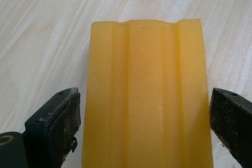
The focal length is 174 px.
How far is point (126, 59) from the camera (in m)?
0.105
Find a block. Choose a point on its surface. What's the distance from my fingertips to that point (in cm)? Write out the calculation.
Where the fingertips would meet: pixel (144, 96), depth ≈ 11.2 cm
Block: pixel (148, 102), depth ≈ 9.9 cm
Ahead = object depth - fingertip depth = 9.9 - 11.2 = -1.3 cm
Right of the fingertips ≈ 0.0 cm
Down from the fingertips ≈ 0.2 cm
Straight-line distance = sqrt(ahead^2 + right^2 + down^2) = sqrt((-1.3)^2 + 0.0^2 + 0.2^2) = 1.3 cm
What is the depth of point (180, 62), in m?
0.102
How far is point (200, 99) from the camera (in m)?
0.097
